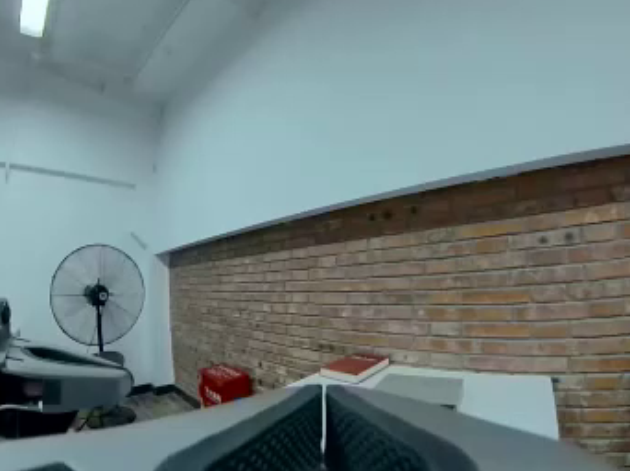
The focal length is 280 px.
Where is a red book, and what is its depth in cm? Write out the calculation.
Position in the image: (356, 368)
Endpoints: (321, 368), (382, 368)
Size in the image = 382 - 321 = 61 px
True size ≈ 21.8 cm
Distance = focal length × true size / size in the image = 280 × 21.8 / 61 = 100.1 cm
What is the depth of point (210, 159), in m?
1.778
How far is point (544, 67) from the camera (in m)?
0.647
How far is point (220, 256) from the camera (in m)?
1.845
